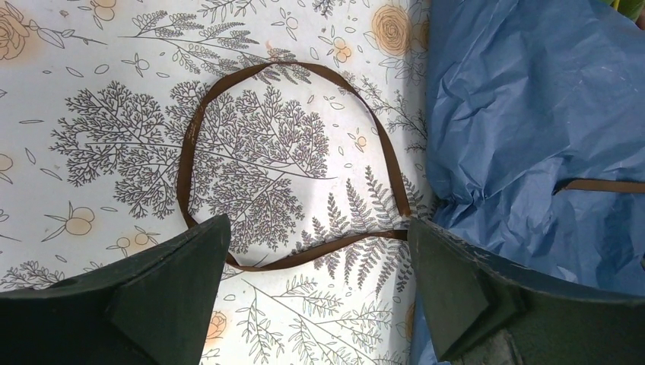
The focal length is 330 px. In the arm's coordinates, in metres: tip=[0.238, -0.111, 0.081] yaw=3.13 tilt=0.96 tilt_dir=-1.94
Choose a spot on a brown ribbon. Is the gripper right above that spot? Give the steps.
Brown ribbon: pixel (287, 262)
Spot straight below the gripper: (270, 214)
Gap right in the image ≈ 0.012 m
Gap up in the image ≈ -0.033 m
Image right, in the arm's axes = (cos(yaw), sin(yaw)) = (cos(3.13), sin(3.13)) = (-1.000, 0.012)
Image up, in the arm's axes = (-sin(yaw), cos(yaw)) = (-0.012, -1.000)
Move = gap right × image right + gap up × image up = 0.012 × (-1.000, 0.012) + (-0.033) × (-0.012, -1.000) = (-0.012, 0.033) m
Goal = tip + move = (0.238, -0.111) + (-0.012, 0.033) = (0.226, -0.078) m
Distance to move = √((-0.012)² + 0.033²) = 0.035 m
Lined up (within 0.02 m)? 0.035 ≥ 0.02, so no
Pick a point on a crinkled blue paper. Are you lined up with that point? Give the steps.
Crinkled blue paper: pixel (536, 112)
Spot straight below the gripper: (270, 214)
Gap right in the image ≈ 0.167 m
Gap up in the image ≈ 0.072 m
Image right, in the arm's axes = (cos(yaw), sin(yaw)) = (cos(3.13), sin(3.13)) = (-1.000, 0.012)
Image up, in the arm's axes = (-sin(yaw), cos(yaw)) = (-0.012, -1.000)
Move = gap right × image right + gap up × image up = 0.167 × (-1.000, 0.012) + 0.072 × (-0.012, -1.000) = (-0.168, -0.070) m
Goal = tip + move = (0.238, -0.111) + (-0.168, -0.070) = (0.070, -0.181) m
Distance to move = √((-0.168)² + (-0.070)²) = 0.182 m
Lined up (within 0.02 m)? 0.182 ≥ 0.02, so no
